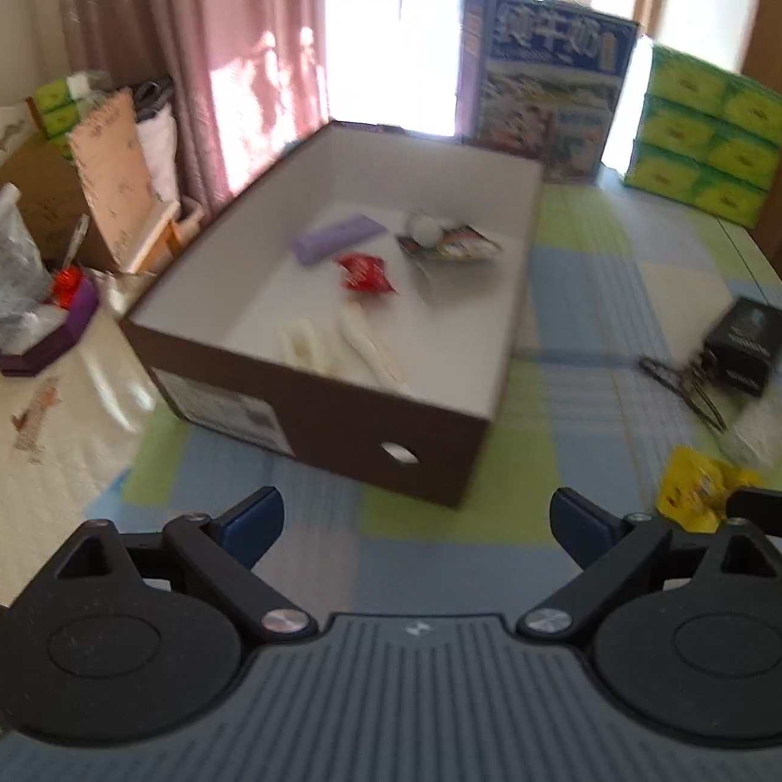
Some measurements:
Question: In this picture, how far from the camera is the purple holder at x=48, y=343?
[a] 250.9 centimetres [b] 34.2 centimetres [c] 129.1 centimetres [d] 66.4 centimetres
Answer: [d] 66.4 centimetres

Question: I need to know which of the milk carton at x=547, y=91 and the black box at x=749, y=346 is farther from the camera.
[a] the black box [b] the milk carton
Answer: [b] the milk carton

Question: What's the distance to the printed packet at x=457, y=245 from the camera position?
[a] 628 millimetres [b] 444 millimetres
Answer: [b] 444 millimetres

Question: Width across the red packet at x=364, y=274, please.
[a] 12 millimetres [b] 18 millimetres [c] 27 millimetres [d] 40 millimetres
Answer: [d] 40 millimetres

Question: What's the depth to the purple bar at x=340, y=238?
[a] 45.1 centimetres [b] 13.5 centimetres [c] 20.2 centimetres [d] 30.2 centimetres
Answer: [a] 45.1 centimetres

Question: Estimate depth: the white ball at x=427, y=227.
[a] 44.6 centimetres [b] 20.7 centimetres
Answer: [a] 44.6 centimetres

